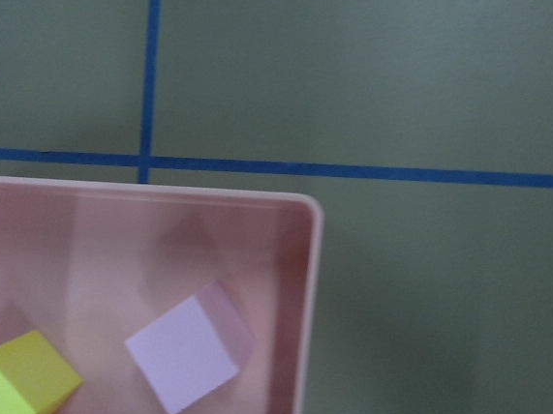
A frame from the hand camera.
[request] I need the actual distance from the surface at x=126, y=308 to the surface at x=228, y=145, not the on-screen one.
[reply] 16.5 centimetres
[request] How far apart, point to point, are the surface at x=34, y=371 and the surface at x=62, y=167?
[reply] 17.1 centimetres
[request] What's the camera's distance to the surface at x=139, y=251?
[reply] 38.5 centimetres
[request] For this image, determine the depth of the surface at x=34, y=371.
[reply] 36.2 centimetres
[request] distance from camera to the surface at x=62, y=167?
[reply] 39.7 centimetres
